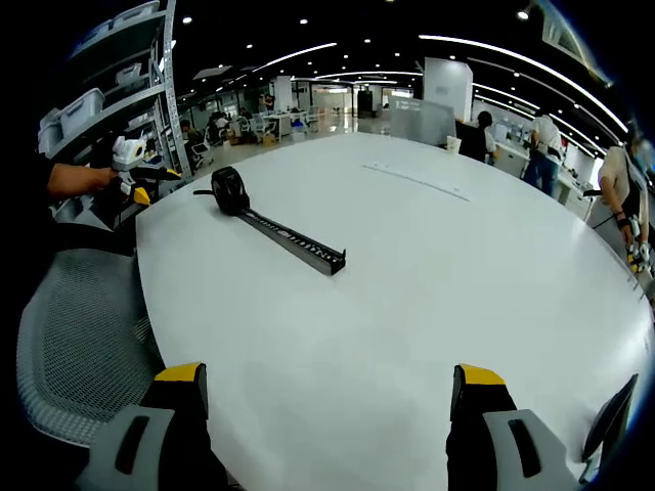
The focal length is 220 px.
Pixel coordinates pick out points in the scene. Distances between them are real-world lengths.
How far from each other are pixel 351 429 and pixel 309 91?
22.712ft

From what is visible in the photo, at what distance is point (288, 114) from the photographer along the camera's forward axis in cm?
395.9

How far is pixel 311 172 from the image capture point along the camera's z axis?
511mm

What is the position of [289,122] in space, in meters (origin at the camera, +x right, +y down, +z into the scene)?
(-0.933, -3.079, 4.052)

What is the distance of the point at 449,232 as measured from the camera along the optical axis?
312 millimetres

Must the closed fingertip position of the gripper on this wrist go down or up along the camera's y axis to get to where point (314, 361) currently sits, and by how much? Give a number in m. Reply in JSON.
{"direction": "down", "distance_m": 0.026}

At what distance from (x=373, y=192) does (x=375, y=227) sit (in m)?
0.126

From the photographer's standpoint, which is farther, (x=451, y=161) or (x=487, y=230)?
(x=451, y=161)

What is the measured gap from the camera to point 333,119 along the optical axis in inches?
194.51

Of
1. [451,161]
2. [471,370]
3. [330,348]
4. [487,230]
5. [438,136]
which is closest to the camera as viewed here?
[471,370]

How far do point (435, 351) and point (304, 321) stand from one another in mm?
130

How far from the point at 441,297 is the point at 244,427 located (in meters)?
0.235

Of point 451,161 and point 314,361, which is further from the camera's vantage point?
point 451,161

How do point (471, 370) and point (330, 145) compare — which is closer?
point (471, 370)

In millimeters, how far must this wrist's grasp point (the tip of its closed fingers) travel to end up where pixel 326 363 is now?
54

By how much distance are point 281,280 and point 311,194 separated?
0.737 feet

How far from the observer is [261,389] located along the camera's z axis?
153 mm

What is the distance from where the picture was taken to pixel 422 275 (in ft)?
0.806

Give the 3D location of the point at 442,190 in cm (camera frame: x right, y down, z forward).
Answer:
(26.0, -16.3, 43.9)

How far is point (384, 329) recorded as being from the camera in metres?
0.195

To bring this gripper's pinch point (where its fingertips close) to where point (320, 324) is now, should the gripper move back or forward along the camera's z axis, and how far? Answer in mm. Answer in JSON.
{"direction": "forward", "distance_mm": 77}

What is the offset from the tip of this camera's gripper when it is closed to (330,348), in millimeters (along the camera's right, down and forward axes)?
(-5, 17, 58)

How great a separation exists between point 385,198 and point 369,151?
37.6 centimetres

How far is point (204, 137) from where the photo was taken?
12.494 feet

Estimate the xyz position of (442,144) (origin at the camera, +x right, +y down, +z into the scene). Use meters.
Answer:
(0.712, -0.740, 1.108)

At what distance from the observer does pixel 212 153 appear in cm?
397.7

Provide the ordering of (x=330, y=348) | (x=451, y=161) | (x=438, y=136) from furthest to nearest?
(x=438, y=136), (x=451, y=161), (x=330, y=348)
